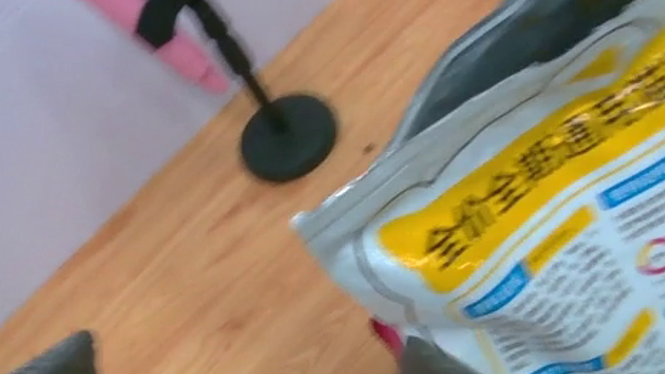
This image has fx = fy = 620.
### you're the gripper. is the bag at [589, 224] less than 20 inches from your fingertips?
Yes.

